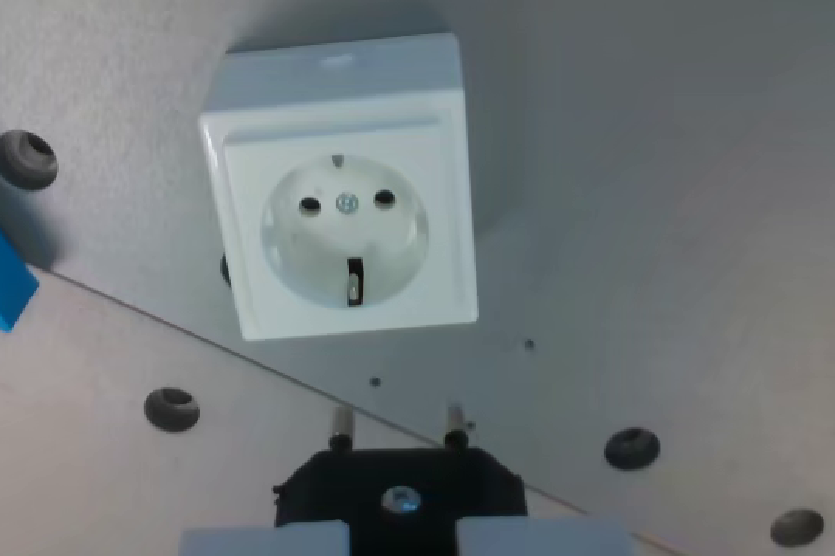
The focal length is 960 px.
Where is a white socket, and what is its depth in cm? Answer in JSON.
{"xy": [336, 140], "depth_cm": 21.1}
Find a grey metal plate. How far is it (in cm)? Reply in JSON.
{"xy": [671, 65], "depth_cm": 25.2}
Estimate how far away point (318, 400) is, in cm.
30.9
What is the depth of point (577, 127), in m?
0.260
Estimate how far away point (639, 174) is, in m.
0.267
